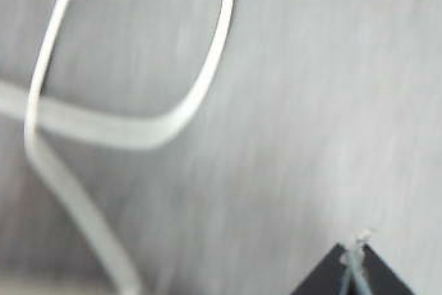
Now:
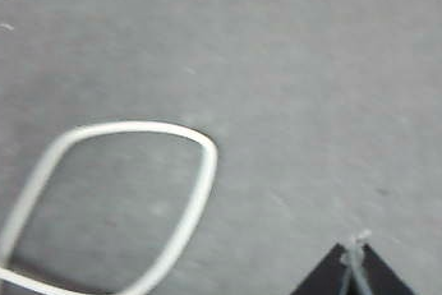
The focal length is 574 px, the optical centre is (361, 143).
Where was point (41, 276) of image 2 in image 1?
[73, 109]
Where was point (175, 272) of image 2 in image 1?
[205, 108]
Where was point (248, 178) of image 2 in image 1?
[273, 6]
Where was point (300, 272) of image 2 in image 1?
[332, 102]
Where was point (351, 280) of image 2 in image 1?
on the gripper
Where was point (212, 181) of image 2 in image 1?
[236, 11]
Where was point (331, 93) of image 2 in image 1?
out of view
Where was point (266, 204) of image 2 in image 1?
[294, 34]
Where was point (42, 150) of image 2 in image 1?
out of view
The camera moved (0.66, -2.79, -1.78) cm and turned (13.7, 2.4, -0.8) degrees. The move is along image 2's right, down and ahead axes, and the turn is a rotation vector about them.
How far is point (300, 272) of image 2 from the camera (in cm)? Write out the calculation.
Same point in image 1: (332, 102)
Lens distortion: small
Without the rotation = (332, 102) rotated by (-13.7, -2.4, 0.8) degrees = (307, 240)
Shift in y = 240 - 272 = -32 px
Pixels from centre = 240 - 143 = 97 px
Depth = (focal length * move down - pixels from centre * move ahead) / shift = (574 * (-2.79) - 97 * (-1.78)) / (-32) = (-1601.46 - (-172.66)) / (-32) = -1428.8 / (-32) = 44.6 cm
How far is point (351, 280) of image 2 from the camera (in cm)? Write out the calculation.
Same point in image 1: it moves with the camera, so can't triangulate
Depth by eye ~ 11.0 cm
